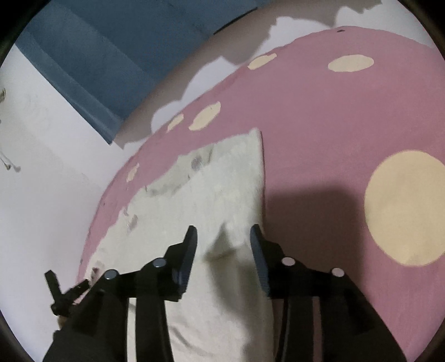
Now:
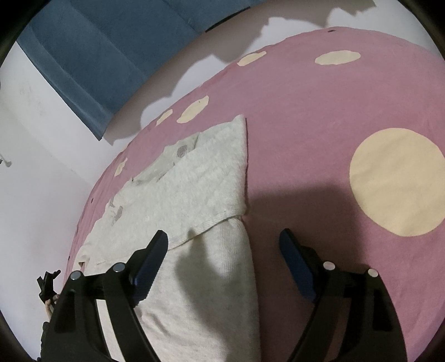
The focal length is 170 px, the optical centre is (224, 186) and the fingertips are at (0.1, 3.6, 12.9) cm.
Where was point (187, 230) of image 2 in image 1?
[206, 249]
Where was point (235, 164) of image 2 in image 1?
[253, 185]
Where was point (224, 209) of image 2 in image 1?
[243, 235]
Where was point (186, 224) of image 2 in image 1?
[205, 242]
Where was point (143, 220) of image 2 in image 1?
[160, 233]
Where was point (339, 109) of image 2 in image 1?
[355, 126]
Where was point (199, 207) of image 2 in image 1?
[218, 228]
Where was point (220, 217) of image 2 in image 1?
[240, 242]
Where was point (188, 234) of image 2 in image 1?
[207, 253]
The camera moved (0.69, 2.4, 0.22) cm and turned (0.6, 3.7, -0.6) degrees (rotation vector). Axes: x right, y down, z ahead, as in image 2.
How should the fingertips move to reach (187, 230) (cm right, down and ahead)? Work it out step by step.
Same point in image 1: (206, 249)
Lens distortion: too large to triangulate
Depth ≈ 16.3 cm
Right of the camera ≈ -3.6 cm
Down from the camera ≈ 4.4 cm
Offset = (right, down, depth) - fingertips = (-3.6, 4.4, 16.3) - (0.1, 3.6, 12.9) = (-3.7, 0.8, 3.4) cm
Between the fingers? no
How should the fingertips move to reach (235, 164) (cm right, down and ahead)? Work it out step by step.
Same point in image 1: (253, 185)
Lens distortion: small
Corrected for the turn = (253, 185) rotated by (-0.6, -3.7, 0.6) degrees = (242, 187)
Parallax in y = 187 - 164 = 23 px
Pixels from centre = 187 - 186 = 1 px
Depth = (focal length * move down - pixels from centre * move ahead) / parallax = (170 * 2.4 - 1 * 0.22) / 23 = (408 - 0.22) / 23 = 407.78 / 23 = 17.7 cm
Right of the camera = (x - centre x) * depth / focal length = (235 - 224) * 17.7 / 170 = 1.1 cm
Down from the camera = (y - centre y) * depth / focal length = (164 - 186) * 17.7 / 170 = -2.3 cm
Offset = (right, down, depth) - fingertips = (1.1, -2.3, 17.7) - (0.1, 3.6, 12.9) = (1.0, -5.9, 4.8) cm
Between the fingers? no
